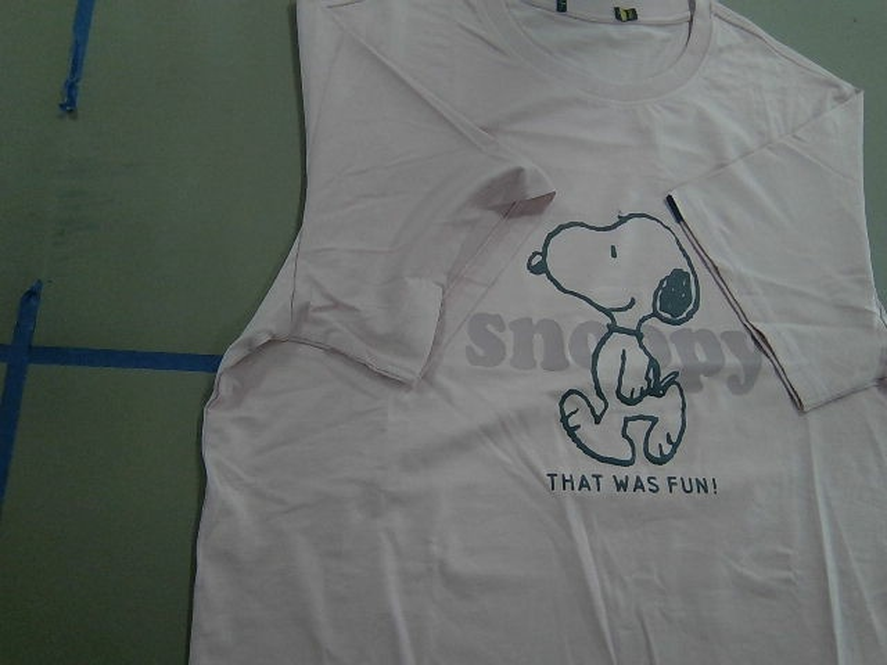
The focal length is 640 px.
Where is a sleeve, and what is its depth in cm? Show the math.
Location: (417, 197)
Edges: (307, 190), (549, 195)
Span in the image = sqrt((549 - 307)^2 + (195 - 190)^2) = 242 px
True span: about 16.0 cm
Distance = focal length * true span / span in the image = 640 * 16.0 / 242 = 42.3 cm
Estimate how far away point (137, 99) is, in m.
0.40
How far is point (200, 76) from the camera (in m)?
0.41
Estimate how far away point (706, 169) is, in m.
0.47
